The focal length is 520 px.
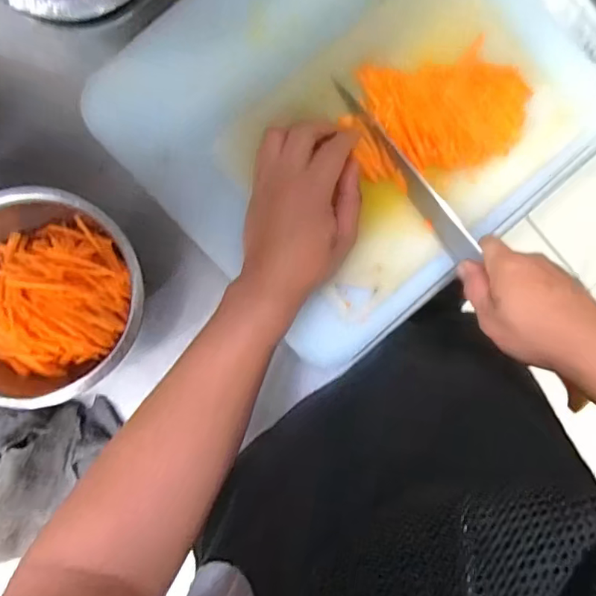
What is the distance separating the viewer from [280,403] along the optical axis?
52.5 cm

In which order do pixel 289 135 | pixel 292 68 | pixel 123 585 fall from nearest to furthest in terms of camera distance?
1. pixel 123 585
2. pixel 289 135
3. pixel 292 68

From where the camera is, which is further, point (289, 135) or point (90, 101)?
point (90, 101)

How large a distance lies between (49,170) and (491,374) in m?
0.491

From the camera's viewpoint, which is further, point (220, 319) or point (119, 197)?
point (119, 197)

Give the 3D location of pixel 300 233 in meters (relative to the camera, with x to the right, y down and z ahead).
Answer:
(0.005, -0.053, 0.421)

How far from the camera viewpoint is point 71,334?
0.470 meters

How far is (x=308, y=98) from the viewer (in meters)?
0.472

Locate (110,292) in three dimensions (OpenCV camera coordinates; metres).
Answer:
(-0.159, -0.006, 0.480)

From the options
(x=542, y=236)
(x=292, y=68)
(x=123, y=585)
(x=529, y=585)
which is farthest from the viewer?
(x=542, y=236)

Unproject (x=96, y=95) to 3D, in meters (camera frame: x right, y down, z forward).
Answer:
(-0.171, -0.178, 0.477)

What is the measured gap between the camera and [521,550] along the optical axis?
0.598ft

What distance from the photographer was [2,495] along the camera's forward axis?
19.01 inches

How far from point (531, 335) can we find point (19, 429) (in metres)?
0.445

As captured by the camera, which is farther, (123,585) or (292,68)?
(292,68)

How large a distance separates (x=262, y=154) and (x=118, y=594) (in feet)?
1.040

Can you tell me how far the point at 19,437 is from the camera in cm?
49.8

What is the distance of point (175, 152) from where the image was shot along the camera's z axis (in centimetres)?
49.2

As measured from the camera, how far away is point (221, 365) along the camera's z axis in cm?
40.8

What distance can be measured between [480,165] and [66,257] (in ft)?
1.210

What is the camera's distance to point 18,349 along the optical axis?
0.466m

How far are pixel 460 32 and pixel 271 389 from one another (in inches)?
15.17

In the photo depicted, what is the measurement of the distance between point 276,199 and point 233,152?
0.091 metres
